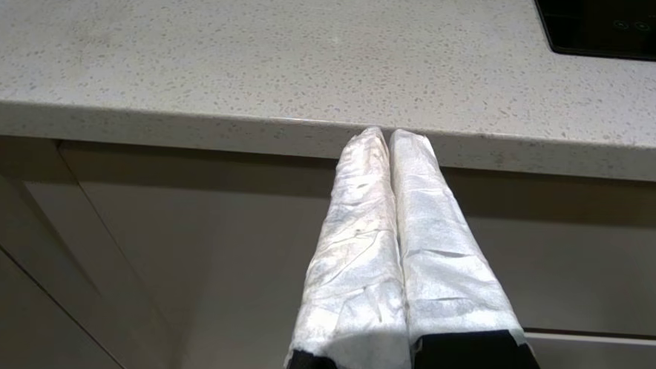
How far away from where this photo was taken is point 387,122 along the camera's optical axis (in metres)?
0.352

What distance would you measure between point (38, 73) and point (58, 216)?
0.602 ft

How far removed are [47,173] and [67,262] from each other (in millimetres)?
176

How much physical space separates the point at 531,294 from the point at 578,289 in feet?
0.170

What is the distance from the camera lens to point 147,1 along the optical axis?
0.432 meters

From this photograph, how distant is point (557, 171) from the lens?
369 mm

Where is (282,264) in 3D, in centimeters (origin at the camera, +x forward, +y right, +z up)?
(54.6, -5.1, -9.0)

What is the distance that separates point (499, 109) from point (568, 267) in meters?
0.249

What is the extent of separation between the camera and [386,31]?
418mm

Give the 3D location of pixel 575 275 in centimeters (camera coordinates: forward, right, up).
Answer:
(53.0, 27.5, -10.1)

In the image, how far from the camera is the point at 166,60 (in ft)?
1.261

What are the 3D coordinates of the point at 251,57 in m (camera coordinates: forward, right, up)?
(0.391, -0.062, 0.103)

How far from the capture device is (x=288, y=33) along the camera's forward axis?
1.351ft

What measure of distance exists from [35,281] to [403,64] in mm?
461

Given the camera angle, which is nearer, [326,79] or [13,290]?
[326,79]

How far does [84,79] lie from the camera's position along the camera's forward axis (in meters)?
0.368

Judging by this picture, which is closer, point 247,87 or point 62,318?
point 247,87

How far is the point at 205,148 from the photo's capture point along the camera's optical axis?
374 millimetres

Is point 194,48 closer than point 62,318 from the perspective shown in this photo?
Yes

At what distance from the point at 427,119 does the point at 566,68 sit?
14.1 cm

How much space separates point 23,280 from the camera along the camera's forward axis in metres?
0.521
